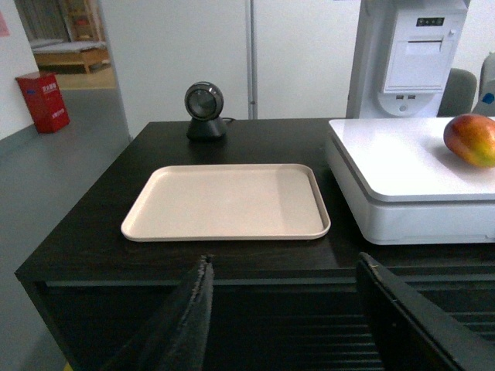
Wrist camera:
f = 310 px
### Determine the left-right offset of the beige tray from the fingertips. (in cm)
10.1 centimetres to the left

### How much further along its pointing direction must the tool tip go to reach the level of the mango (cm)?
~31.2 centimetres

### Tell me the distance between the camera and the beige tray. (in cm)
~51.7 centimetres

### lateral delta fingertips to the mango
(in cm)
27.5 centimetres to the right

